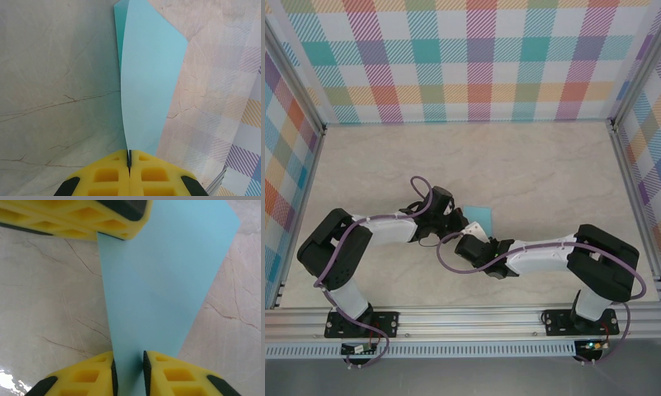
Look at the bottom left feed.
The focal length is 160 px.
Prompt: distance gripper fingertips→the sheet at (163, 277)? Give it in mm.
Response: 58

